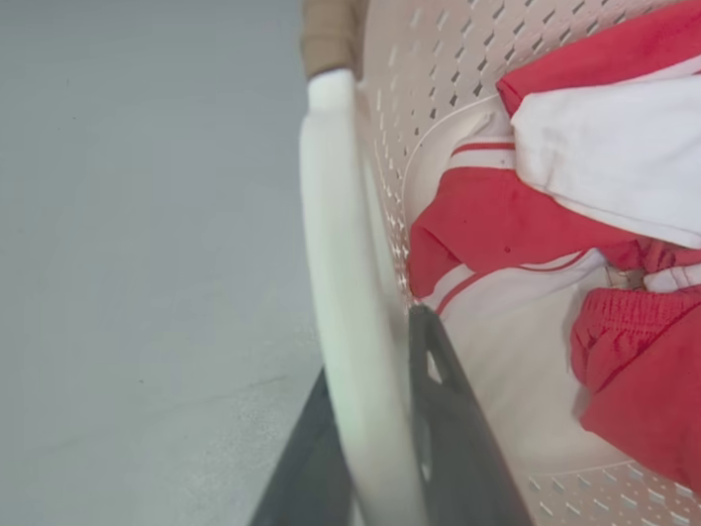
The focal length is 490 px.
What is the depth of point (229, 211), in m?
0.29
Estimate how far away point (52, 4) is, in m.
0.30
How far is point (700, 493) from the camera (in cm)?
21.3
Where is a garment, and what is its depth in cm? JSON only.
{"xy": [680, 154], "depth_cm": 22.9}
